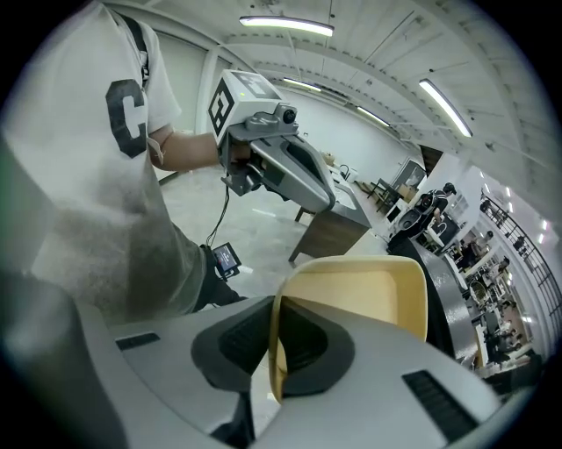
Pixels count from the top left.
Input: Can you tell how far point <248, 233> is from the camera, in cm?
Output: 164.2 cm, roughly.
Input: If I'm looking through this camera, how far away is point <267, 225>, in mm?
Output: It's roughly 1834 mm from the lens.
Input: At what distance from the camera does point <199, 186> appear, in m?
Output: Estimated at 2.061 m.
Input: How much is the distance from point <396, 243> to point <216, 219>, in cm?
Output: Straight line: 355.5 cm.
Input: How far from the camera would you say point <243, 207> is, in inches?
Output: The camera is 77.5 in from point <243, 207>.
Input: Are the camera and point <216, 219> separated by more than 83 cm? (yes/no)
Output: Yes.
